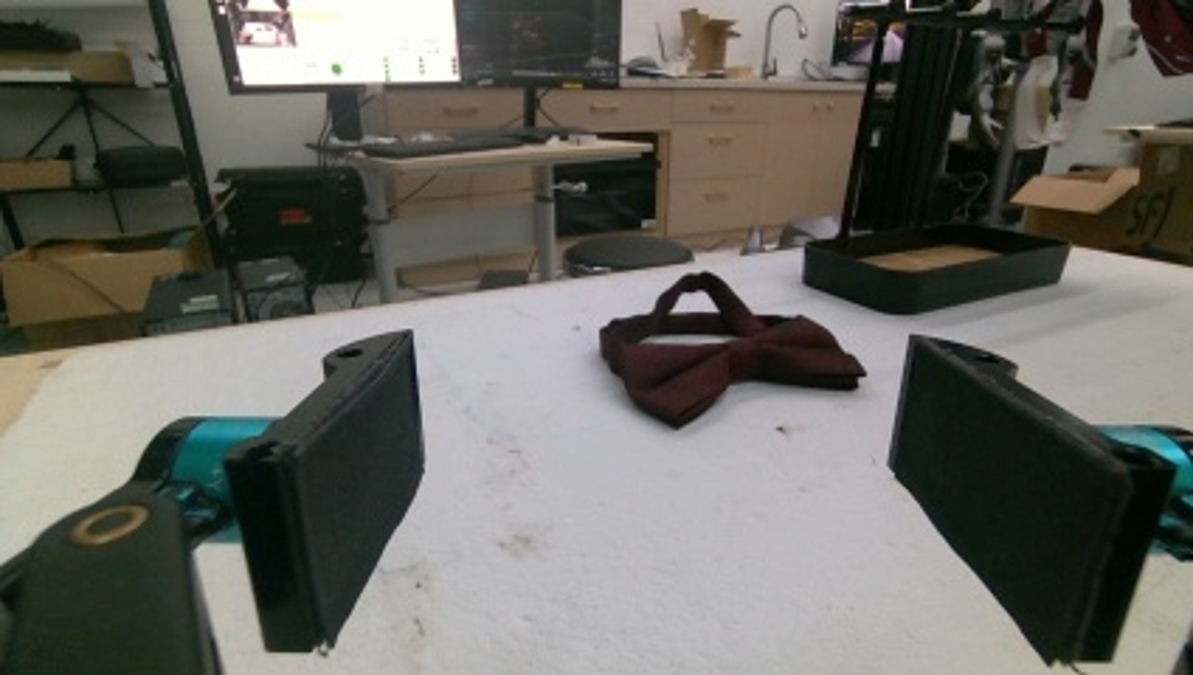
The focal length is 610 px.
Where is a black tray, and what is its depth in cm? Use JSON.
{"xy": [921, 274], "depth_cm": 39.1}
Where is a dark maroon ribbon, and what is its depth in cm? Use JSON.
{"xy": [780, 350], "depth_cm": 30.3}
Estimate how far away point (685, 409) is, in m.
0.267
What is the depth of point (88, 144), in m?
2.464
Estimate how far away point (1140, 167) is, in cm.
182.0
